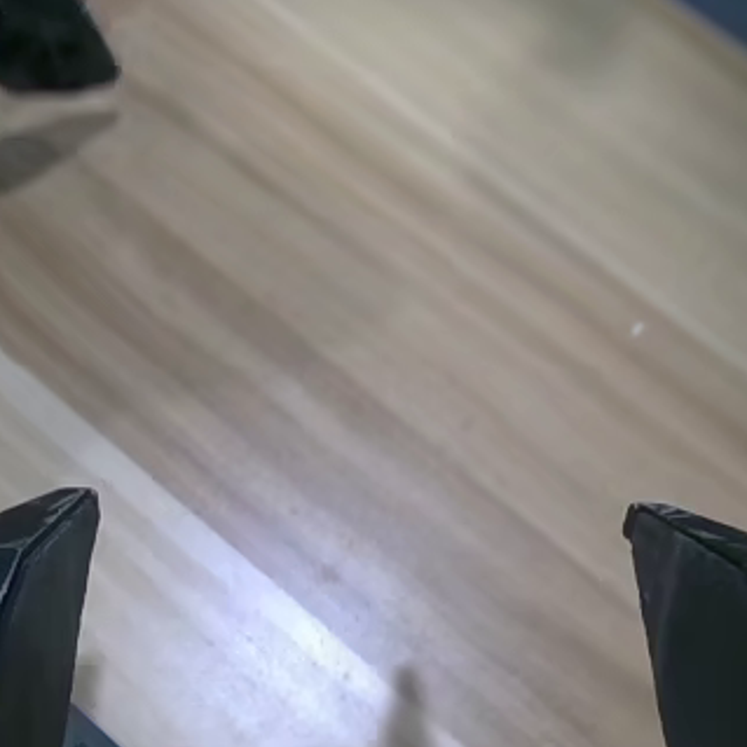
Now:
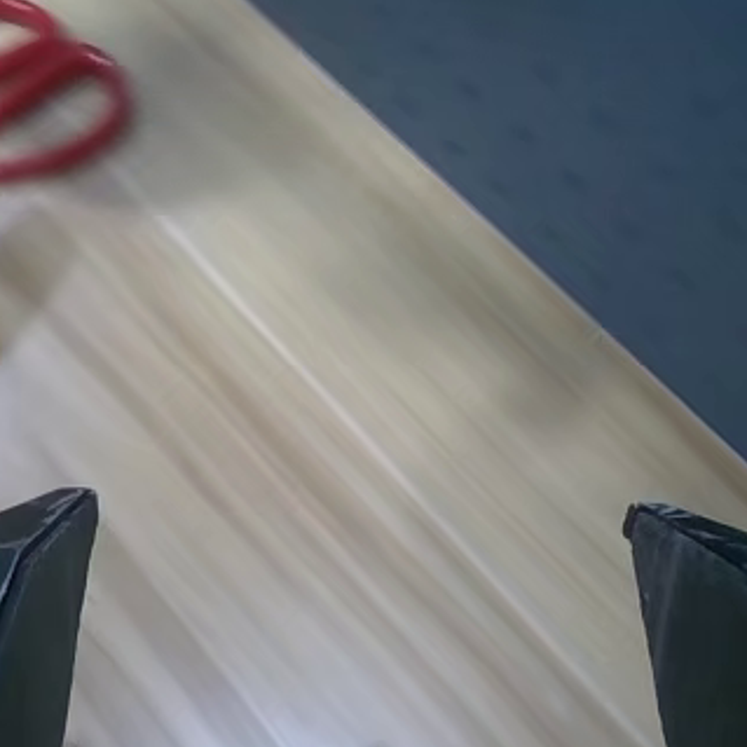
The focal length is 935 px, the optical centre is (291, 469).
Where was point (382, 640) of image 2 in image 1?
[476, 300]
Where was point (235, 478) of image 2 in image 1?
[295, 171]
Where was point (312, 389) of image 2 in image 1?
[351, 72]
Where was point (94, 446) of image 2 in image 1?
[145, 161]
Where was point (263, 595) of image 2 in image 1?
[351, 278]
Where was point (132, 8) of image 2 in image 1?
out of view
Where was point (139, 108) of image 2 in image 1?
out of view
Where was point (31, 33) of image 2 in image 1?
out of view
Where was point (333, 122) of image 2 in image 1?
out of view
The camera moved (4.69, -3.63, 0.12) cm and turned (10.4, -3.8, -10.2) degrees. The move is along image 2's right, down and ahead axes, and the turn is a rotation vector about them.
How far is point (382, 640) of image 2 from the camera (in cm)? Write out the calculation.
In image 1: (476, 300)
Lens distortion: small
With the camera's turn undone = (476, 300) rotated by (-10.4, 3.8, 10.2) degrees = (551, 510)
Parallax in x = 551 - 382 = 169 px
Pixels from centre = 551 - 291 = 260 px
Depth = (focal length · move right - pixels from centre · move ahead) / parallax = (935 · 4.69 - 260 · 0.12) / 169 = (4385.15 - 31.2) / 169 = 4353.95 / 169 = 25.8 cm
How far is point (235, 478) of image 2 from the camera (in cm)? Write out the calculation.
In image 1: (295, 171)
Lens distortion: small
With the camera's turn undone = (295, 171) rotated by (-10.4, 3.8, 10.2) degrees = (392, 359)
Parallax in x = 392 - 235 = 157 px
Pixels from centre = 392 - 291 = 101 px
Depth = (focal length · move right - pixels from centre · move ahead) / parallax = (935 · 4.69 - 101 · 0.12) / 157 = (4385.15 - 12.12) / 157 = 4373.03 / 157 = 27.9 cm
